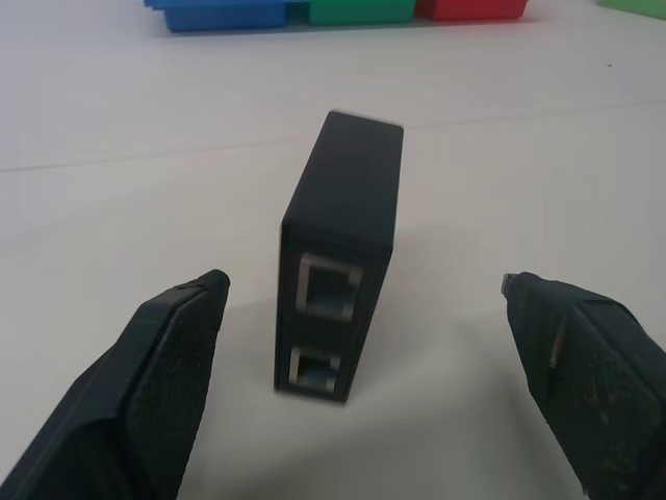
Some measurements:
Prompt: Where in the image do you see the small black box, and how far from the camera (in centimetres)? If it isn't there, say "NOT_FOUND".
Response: (x=341, y=255), 7.6 cm

